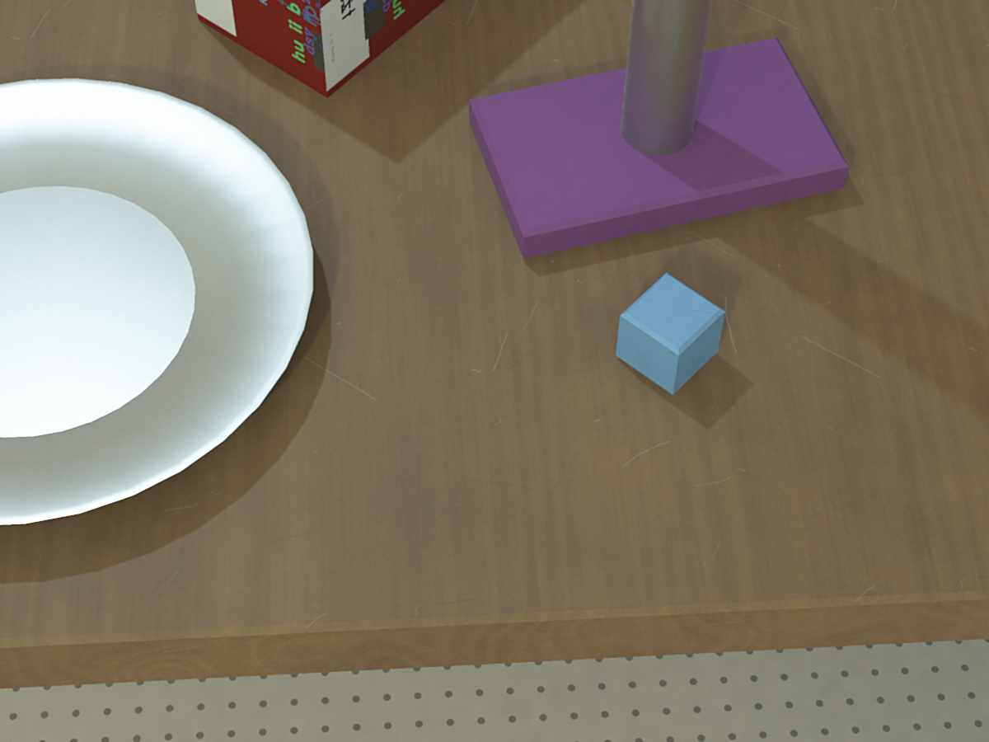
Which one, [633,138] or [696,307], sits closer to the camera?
[696,307]

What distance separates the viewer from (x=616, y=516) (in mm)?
565

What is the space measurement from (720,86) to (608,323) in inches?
4.23

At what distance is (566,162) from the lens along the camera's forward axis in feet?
2.077

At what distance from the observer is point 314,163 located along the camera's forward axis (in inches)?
25.67

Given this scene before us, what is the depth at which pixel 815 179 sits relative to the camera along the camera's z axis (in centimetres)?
63.6

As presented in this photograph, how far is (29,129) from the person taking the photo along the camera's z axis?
64.4 centimetres

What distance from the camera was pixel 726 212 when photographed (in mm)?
636

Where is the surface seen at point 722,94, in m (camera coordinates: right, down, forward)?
(0.082, -0.099, 0.654)

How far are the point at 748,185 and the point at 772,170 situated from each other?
11mm

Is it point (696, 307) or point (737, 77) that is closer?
point (696, 307)

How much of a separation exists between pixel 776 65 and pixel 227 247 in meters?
0.211

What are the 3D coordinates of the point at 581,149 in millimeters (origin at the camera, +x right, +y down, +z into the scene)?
(30, -78, 637)

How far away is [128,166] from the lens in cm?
63.9

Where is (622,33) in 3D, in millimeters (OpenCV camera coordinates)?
(49, -129, 694)

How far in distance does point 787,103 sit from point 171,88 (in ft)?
0.741

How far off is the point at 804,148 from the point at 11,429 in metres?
0.286

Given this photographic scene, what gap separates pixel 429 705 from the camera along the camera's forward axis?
1206 millimetres

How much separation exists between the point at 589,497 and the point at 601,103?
158 millimetres

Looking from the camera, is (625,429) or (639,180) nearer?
(625,429)

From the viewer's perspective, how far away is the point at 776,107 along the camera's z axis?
0.650 metres
